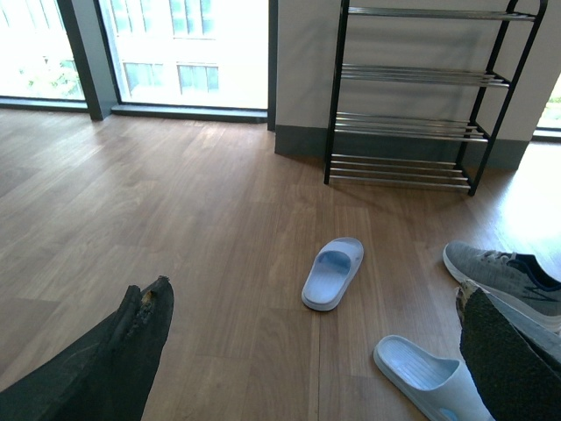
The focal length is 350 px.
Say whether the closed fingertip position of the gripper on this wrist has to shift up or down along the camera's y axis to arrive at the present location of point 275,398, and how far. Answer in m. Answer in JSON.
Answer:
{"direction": "down", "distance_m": 0.276}

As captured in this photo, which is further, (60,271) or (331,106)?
(331,106)

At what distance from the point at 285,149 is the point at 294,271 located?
0.638m

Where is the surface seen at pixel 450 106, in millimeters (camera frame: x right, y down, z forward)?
(567, -363, 1160)

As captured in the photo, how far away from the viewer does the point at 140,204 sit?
1021mm

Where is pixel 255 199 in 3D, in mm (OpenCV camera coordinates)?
(-74, -47, 1048)

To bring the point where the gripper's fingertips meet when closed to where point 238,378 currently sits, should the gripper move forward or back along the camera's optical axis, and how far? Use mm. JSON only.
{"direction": "forward", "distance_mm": 488}

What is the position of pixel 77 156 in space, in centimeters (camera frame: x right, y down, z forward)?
(-75.7, -22.0, 129.8)

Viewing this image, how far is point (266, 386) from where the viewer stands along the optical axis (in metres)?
0.582

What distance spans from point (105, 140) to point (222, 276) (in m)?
0.985

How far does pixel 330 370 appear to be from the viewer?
60.5cm

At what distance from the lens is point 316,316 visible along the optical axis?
0.693 m

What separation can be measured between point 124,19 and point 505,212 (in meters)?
1.806

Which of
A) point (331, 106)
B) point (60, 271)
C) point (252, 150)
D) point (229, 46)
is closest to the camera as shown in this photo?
point (60, 271)

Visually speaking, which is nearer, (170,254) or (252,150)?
(170,254)

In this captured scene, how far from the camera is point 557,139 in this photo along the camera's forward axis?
1.385 m

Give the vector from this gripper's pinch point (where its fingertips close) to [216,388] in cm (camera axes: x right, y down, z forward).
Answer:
(-11.4, 26.5, 47.6)

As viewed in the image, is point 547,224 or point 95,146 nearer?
point 547,224

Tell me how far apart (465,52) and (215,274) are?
98.4 cm

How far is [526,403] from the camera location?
0.074 meters

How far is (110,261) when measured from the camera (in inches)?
32.20

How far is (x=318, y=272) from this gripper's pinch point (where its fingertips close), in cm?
65.1

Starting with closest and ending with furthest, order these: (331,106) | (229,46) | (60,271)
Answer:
1. (60,271)
2. (331,106)
3. (229,46)

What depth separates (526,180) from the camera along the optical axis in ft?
3.861

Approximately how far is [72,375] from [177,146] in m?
1.409

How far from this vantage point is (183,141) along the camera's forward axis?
142.2 centimetres

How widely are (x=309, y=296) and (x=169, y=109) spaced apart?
1.340m
